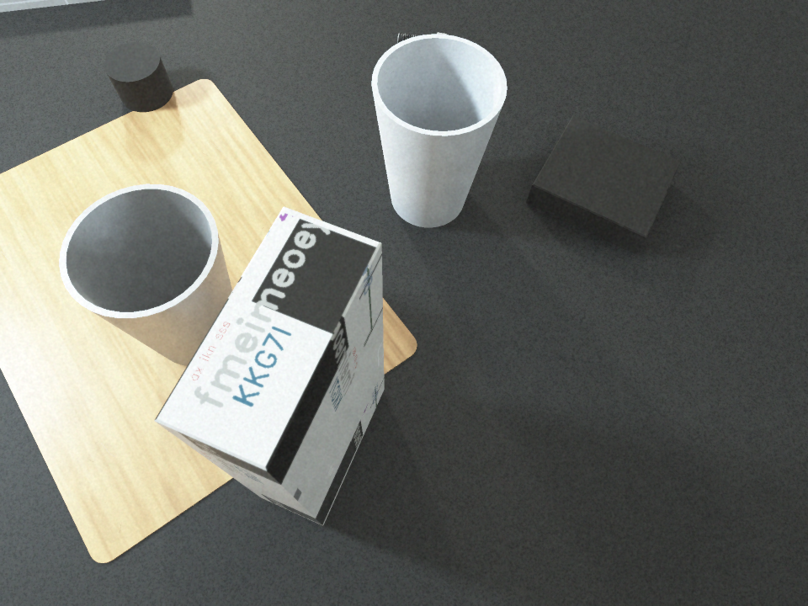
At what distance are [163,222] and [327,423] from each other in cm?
16.1

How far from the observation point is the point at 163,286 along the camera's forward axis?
1.197 feet

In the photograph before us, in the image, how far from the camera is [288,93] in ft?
1.509

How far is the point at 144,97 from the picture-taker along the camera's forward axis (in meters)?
0.435

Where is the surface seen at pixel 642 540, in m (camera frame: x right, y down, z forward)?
(0.130, 0.129, 0.330)

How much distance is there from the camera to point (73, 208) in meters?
0.410

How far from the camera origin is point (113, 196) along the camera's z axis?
30.0 cm

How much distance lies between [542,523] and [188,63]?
1.363ft

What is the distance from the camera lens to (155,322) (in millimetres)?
283

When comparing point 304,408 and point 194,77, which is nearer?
point 304,408

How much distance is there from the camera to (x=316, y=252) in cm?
20.5

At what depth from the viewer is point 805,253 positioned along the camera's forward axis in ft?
1.346

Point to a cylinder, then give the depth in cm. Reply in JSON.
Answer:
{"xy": [139, 77], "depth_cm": 42.2}

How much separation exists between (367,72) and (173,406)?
36.0cm

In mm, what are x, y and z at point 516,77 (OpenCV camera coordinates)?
(88, -176, 472)

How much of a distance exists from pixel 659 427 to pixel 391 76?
0.845 ft

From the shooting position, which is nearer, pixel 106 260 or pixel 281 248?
pixel 281 248

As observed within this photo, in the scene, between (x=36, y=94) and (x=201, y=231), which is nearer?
(x=201, y=231)
